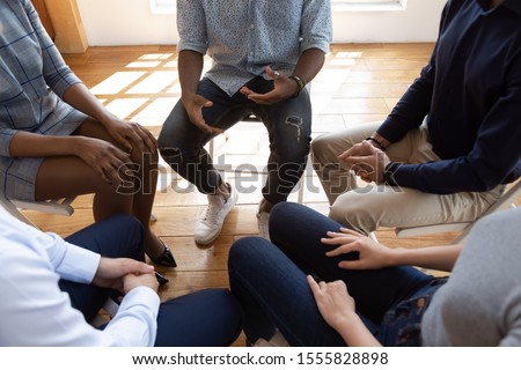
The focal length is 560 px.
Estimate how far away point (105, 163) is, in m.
1.631
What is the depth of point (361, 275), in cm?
140.7
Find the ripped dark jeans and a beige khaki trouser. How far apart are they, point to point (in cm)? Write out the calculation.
Ripped dark jeans: at (225, 117), depth ≈ 190.9 cm
Beige khaki trouser: at (383, 197), depth ≈ 160.5 cm
Offset in the image plane ≈ 54.6 cm
Depth offset = 190.9 − 160.5 = 30.4 cm
Total distance = √(offset in the image plane² + depth offset²) = √(54.6² + 30.4²) = 62.5 cm
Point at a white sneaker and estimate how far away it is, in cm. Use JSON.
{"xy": [214, 216], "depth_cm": 208.7}
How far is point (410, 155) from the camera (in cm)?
176.9
